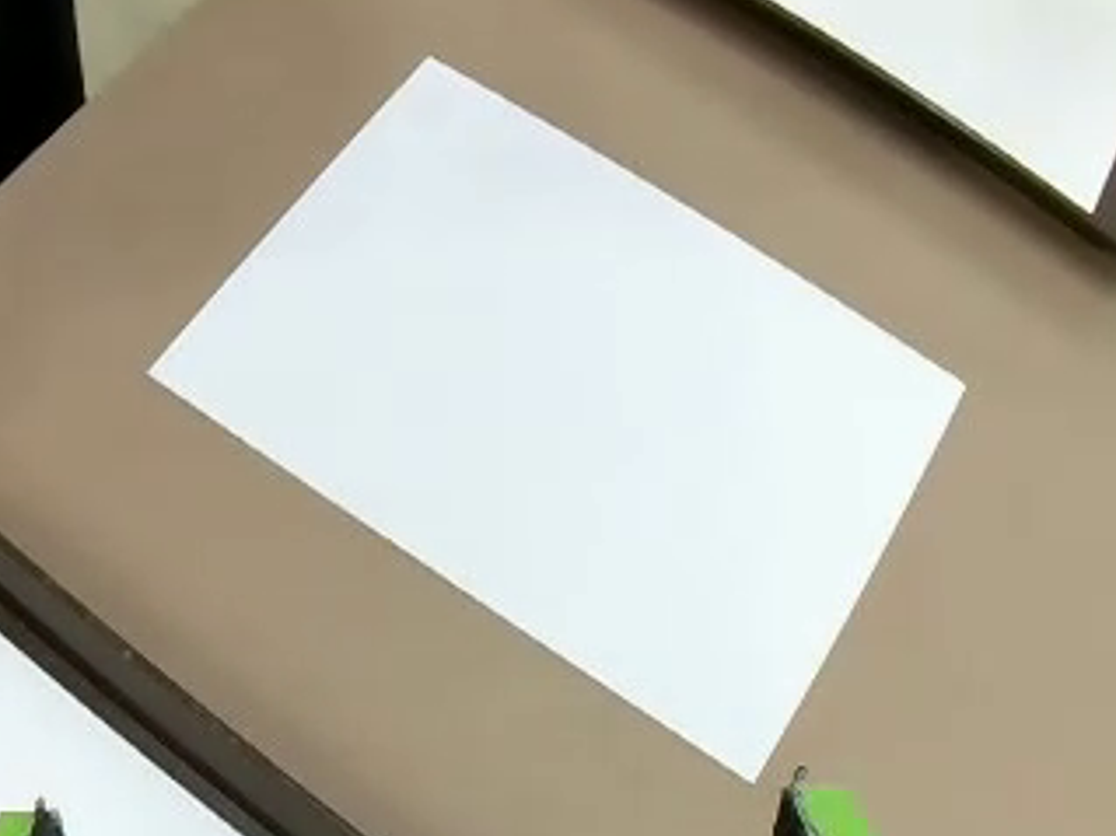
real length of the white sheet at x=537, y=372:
30 centimetres
